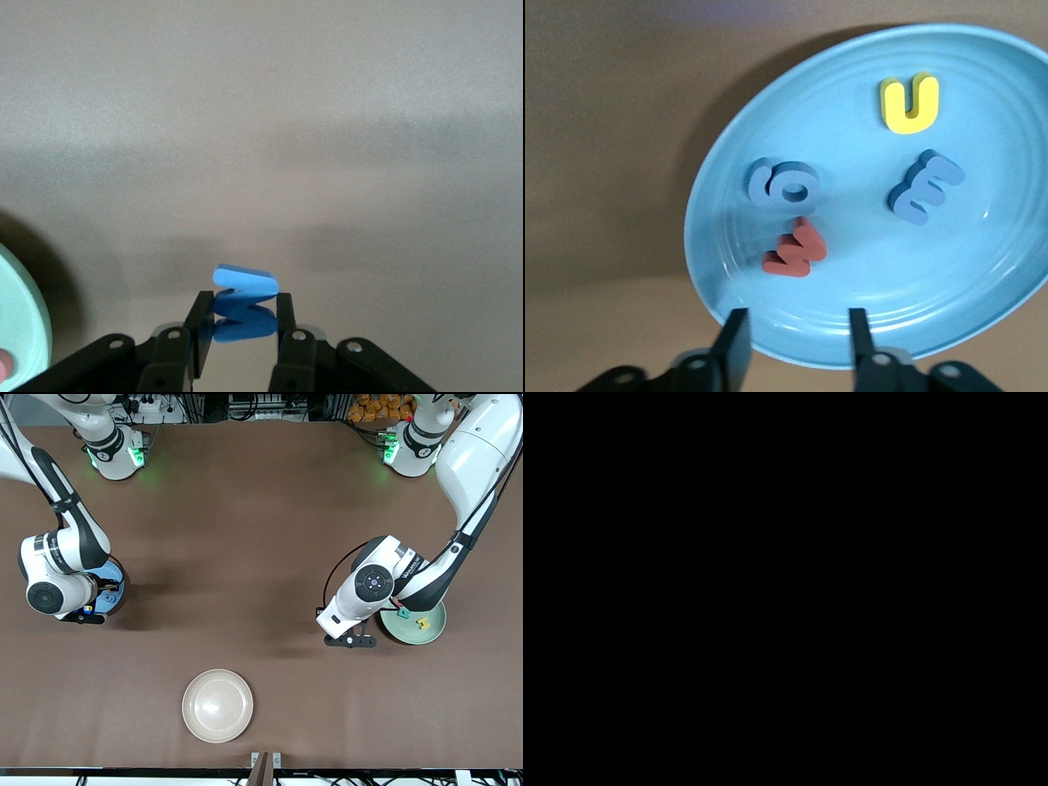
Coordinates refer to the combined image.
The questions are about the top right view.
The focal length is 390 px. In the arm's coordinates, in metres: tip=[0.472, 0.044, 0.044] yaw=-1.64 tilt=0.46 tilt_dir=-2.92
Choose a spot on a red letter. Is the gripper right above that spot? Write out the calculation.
Red letter: at (797, 253)
Where the gripper would land: (790, 264)
Gap right in the picture ≈ 0.004 m
Gap up in the picture ≈ 0.006 m
Picture right, in the arm's axes = (cos(yaw), sin(yaw)) = (cos(-1.64), sin(-1.64)) = (-0.069, -0.998)
Picture up, in the arm's axes = (-sin(yaw), cos(yaw)) = (0.998, -0.069)
Move = gap right × picture right + gap up × picture up = 0.004 × (-0.069, -0.998) + 0.006 × (0.998, -0.069) = (0.006, -0.004) m
Goal = tip + move = (0.472, 0.044) + (0.006, -0.004) = (0.478, 0.040) m
Length of the move = √(0.006² + (-0.004)²) = 0.007 m
Lined up (within 0.02 m)? 0.007 < 0.02, so yes
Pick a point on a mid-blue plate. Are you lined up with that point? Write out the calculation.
Mid-blue plate: at (1001, 265)
Where the gripper would land: (790, 264)
Gap right in the picture ≈ 0.120 m
Gap up in the picture ≈ -0.019 m
Picture right, in the arm's axes = (cos(yaw), sin(yaw)) = (cos(-1.64), sin(-1.64)) = (-0.069, -0.998)
Picture up, in the arm's axes = (-sin(yaw), cos(yaw)) = (0.998, -0.069)
Move = gap right × picture right + gap up × picture up = 0.120 × (-0.069, -0.998) + (-0.019) × (0.998, -0.069) = (-0.027, -0.118) m
Goal = tip + move = (0.472, 0.044) + (-0.027, -0.118) = (0.445, -0.074) m
Length of the move = √((-0.027)² + (-0.118)²) = 0.121 m
Lined up (within 0.02 m)? 0.121 ≥ 0.02, so no
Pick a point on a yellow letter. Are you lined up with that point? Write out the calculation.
Yellow letter: at (907, 124)
Where the gripper would land: (790, 264)
Gap right in the picture ≈ 0.053 m
Gap up in the picture ≈ 0.073 m
Picture right, in the arm's axes = (cos(yaw), sin(yaw)) = (cos(-1.64), sin(-1.64)) = (-0.069, -0.998)
Picture up, in the arm's axes = (-sin(yaw), cos(yaw)) = (0.998, -0.069)
Move = gap right × picture right + gap up × picture up = 0.053 × (-0.069, -0.998) + 0.073 × (0.998, -0.069) = (0.069, -0.058) m
Goal = tip + move = (0.472, 0.044) + (0.069, -0.058) = (0.541, -0.014) m
Length of the move = √(0.069² + (-0.058)²) = 0.090 m
Lined up (within 0.02 m)? 0.090 ≥ 0.02, so no
